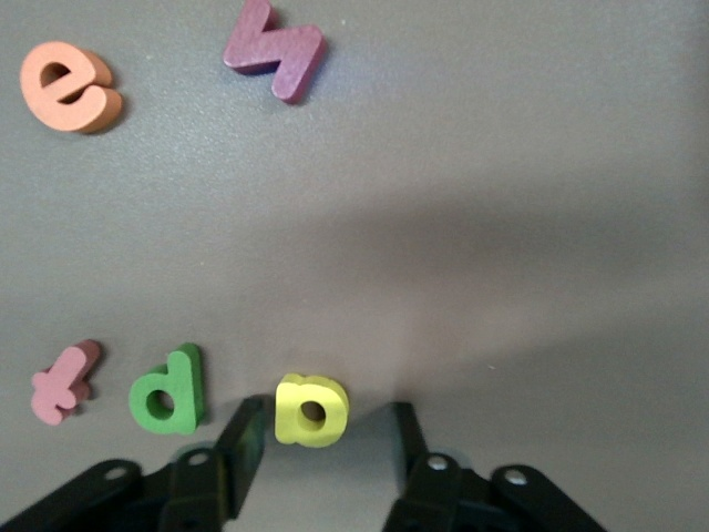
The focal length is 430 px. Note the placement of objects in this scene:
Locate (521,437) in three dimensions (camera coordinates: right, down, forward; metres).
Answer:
(0.059, 0.061, 0.153)

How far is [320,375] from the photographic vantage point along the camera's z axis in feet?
0.502

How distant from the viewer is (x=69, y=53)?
0.417ft

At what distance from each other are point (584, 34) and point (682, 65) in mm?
30

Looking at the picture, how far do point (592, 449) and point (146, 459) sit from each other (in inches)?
6.57

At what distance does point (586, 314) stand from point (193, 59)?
152mm

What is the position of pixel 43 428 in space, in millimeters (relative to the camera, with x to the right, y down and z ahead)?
(-122, 63, 165)

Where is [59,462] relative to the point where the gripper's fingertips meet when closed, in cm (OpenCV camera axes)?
(-10.7, 1.7, 0.4)

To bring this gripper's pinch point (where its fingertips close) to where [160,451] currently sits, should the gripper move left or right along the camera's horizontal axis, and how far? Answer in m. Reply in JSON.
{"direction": "left", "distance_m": 0.065}

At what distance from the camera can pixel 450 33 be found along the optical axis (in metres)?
0.127

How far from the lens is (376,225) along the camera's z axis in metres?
0.141

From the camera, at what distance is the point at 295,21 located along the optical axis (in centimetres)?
12.9

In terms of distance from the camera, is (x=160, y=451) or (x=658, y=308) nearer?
(x=658, y=308)

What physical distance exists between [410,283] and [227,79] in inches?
3.45

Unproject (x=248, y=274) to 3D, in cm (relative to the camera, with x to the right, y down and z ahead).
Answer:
(-3.7, 0.2, 14.7)

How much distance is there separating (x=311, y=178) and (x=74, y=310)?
99 millimetres

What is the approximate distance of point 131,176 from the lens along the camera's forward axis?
142mm

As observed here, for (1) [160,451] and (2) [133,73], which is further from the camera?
(1) [160,451]

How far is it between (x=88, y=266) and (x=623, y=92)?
0.603 ft

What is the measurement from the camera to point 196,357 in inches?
5.95

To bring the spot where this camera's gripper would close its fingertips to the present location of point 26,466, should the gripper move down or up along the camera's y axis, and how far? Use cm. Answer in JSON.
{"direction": "down", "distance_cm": 1.9}

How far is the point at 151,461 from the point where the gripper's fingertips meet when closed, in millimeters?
71

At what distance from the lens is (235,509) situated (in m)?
0.125

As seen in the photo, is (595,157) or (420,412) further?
(420,412)

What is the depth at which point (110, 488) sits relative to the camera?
100 millimetres
